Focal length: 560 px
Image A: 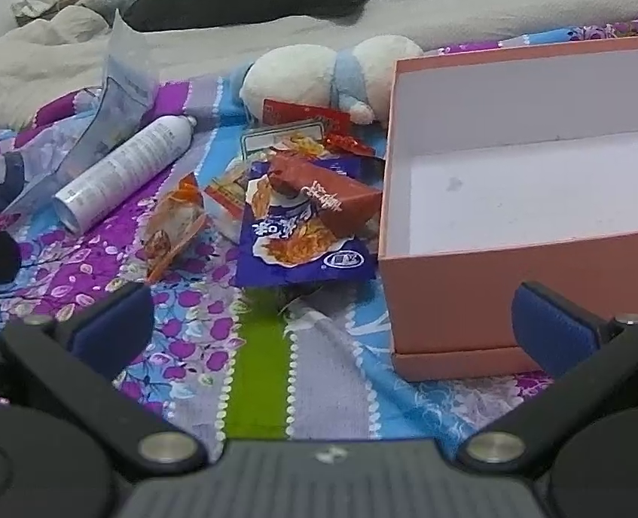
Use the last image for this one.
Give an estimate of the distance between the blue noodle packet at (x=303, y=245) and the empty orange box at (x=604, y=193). 29.6 centimetres.
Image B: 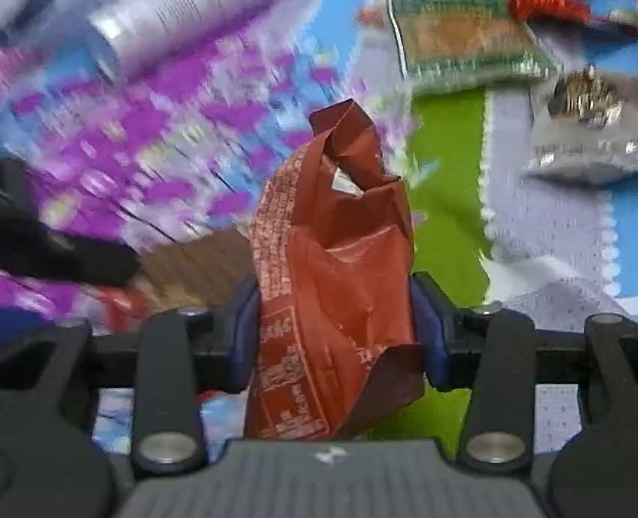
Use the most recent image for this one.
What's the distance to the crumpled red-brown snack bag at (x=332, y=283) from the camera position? 13.5 centimetres.
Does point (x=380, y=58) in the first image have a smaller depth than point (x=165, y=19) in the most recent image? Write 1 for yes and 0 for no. 0
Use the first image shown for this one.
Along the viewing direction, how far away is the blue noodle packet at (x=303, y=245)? 48.4 centimetres.
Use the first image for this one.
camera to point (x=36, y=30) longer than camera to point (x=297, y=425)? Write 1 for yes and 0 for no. 1
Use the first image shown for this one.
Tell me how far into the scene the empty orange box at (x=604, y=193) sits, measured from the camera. 49.6 centimetres.
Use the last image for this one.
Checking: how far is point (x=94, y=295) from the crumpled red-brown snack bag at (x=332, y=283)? 15.1 centimetres.
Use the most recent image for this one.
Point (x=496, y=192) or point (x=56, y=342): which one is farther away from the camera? Point (x=496, y=192).
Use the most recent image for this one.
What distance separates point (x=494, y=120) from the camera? 28.7 centimetres.
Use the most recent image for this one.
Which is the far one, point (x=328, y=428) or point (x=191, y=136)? Point (x=191, y=136).
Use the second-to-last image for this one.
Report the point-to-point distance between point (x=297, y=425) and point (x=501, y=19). 63.9 centimetres.
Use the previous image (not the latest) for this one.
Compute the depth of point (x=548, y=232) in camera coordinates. 47.8 centimetres.
